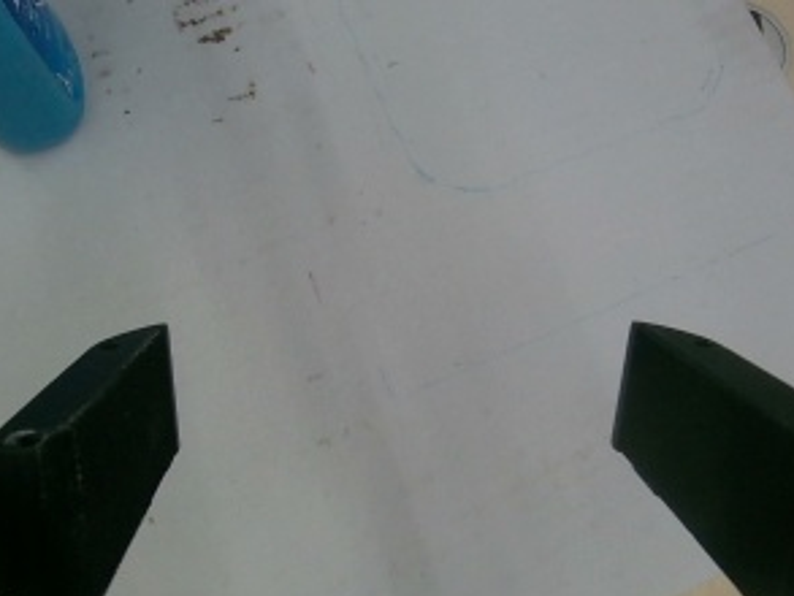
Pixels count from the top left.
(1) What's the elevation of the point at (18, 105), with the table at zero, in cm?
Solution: 3.9
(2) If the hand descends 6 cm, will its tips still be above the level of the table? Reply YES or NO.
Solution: YES
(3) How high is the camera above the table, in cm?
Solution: 25.3
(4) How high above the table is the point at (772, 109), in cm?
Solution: 0.0
